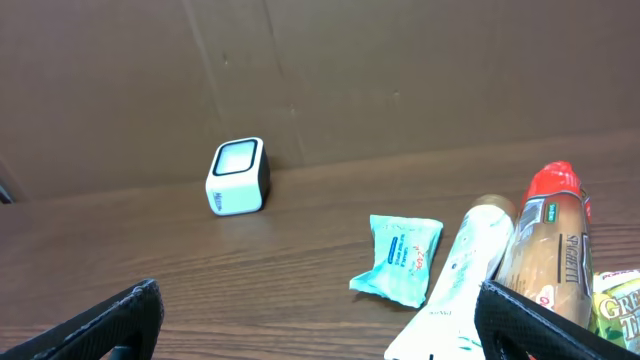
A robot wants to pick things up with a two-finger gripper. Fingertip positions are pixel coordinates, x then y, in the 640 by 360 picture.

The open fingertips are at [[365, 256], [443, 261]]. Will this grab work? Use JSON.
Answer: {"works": true}

